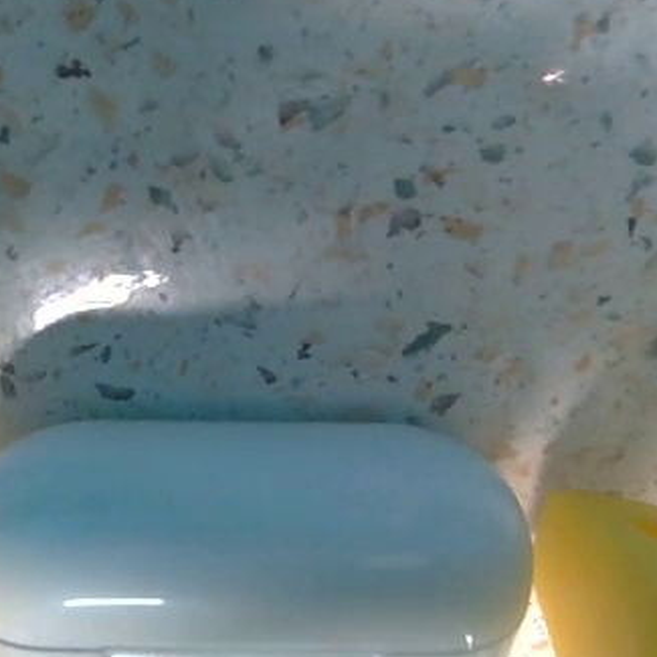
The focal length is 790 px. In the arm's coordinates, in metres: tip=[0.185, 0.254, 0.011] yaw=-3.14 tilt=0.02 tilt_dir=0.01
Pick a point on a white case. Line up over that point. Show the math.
White case: pixel (239, 534)
Where the gripper would land: (222, 532)
Gap right in the picture ≈ 0.001 m
Gap up in the picture ≈ 0.014 m
Picture right, in the arm's axes = (cos(yaw), sin(yaw)) = (cos(-3.14), sin(-3.14)) = (-1.000, -0.002)
Picture up, in the arm's axes = (-sin(yaw), cos(yaw)) = (0.002, -1.000)
Move = gap right × picture right + gap up × picture up = 0.001 × (-1.000, -0.002) + 0.014 × (0.002, -1.000) = (-0.001, -0.014) m
Target = tip + move = (0.185, 0.254) + (-0.001, -0.014) = (0.184, 0.240) m
Length of the move = √((-0.001)² + (-0.014)²) = 0.014 m
Lined up to begin with (within 0.02 m)? 0.014 < 0.02, so yes
